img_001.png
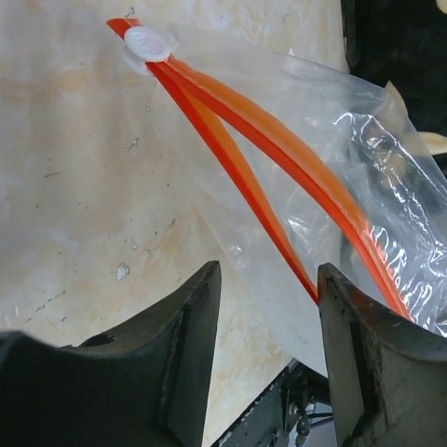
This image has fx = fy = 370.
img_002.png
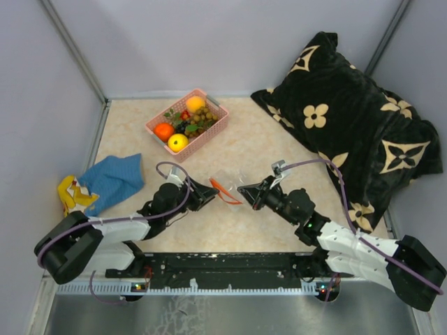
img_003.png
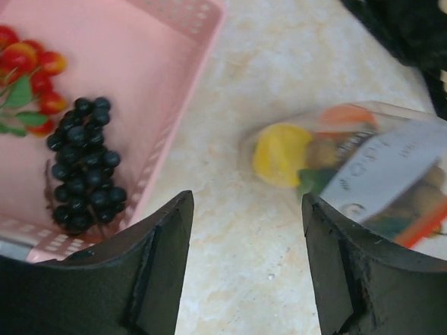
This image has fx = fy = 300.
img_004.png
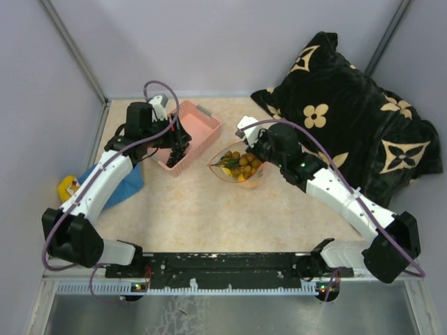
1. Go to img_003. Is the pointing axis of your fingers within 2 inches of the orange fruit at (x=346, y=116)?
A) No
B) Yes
A
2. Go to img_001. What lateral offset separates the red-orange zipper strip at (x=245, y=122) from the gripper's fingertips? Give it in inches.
Left 0.3 inches
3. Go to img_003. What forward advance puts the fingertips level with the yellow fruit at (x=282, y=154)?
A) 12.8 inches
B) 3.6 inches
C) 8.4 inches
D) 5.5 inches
D
